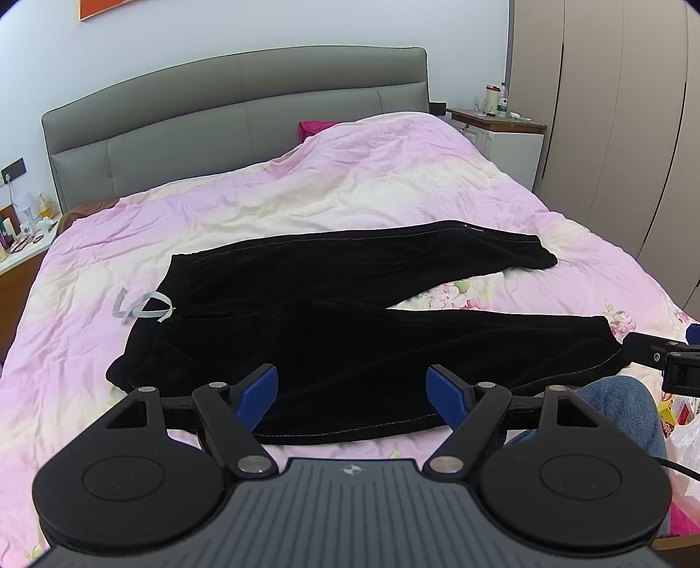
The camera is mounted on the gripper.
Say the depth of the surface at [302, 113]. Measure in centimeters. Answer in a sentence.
The depth of the surface at [302, 113] is 124.7 centimeters.
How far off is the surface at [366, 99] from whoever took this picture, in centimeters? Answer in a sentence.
From where the picture was taken, the surface at [366, 99] is about 135.6 centimeters away.
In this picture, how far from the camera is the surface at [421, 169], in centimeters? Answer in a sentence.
From the viewpoint of this photo, the surface at [421, 169] is 105.3 centimeters away.
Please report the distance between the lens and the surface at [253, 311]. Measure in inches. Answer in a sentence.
The estimated depth of the surface at [253, 311] from the camera is 22.8 inches.
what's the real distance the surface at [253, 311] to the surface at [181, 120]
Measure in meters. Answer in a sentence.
The distance from the surface at [253, 311] to the surface at [181, 120] is 1.041 meters.
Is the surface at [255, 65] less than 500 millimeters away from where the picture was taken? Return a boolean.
false
